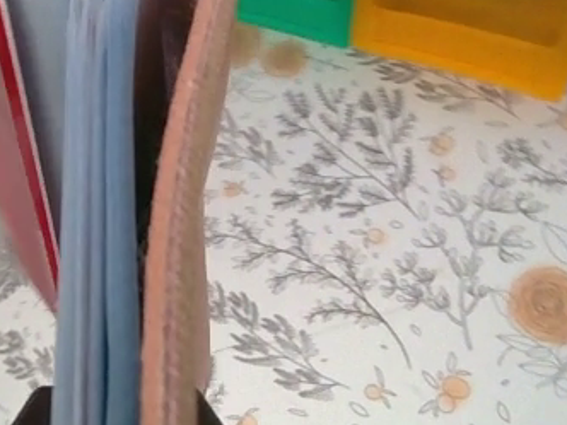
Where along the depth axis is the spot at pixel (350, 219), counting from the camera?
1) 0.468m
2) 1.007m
1) 0.468m

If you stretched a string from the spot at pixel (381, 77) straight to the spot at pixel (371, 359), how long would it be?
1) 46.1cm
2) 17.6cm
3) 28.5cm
2) 17.6cm

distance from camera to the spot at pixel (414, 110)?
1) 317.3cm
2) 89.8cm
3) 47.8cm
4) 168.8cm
3) 47.8cm

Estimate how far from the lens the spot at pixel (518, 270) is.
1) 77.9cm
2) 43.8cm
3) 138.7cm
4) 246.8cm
2) 43.8cm

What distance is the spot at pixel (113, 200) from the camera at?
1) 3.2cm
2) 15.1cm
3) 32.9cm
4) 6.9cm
4) 6.9cm

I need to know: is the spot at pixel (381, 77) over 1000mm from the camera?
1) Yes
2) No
2) No

